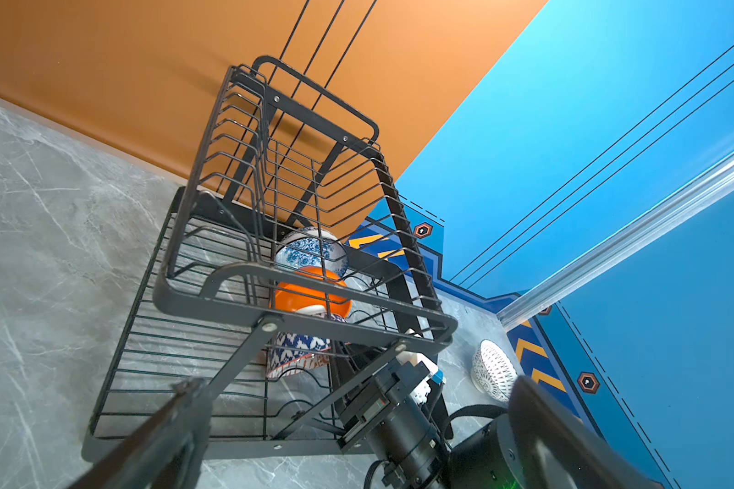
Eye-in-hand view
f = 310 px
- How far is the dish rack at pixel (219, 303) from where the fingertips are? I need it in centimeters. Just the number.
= 9.1
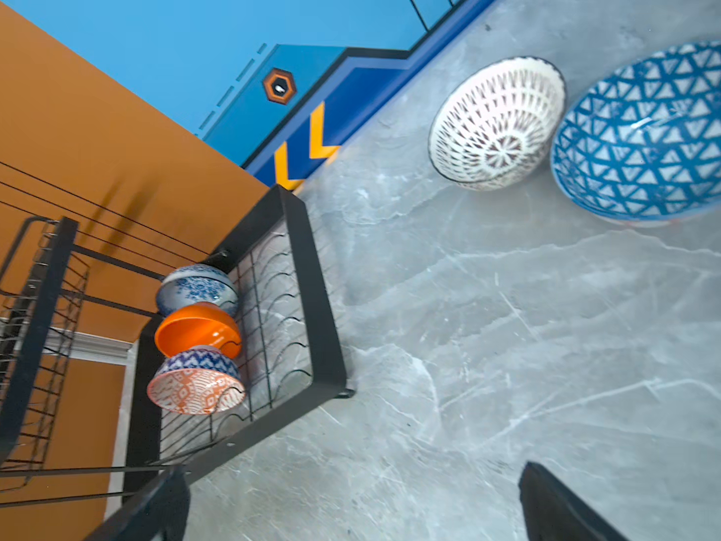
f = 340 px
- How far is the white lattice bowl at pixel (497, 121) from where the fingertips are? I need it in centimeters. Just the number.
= 34.4
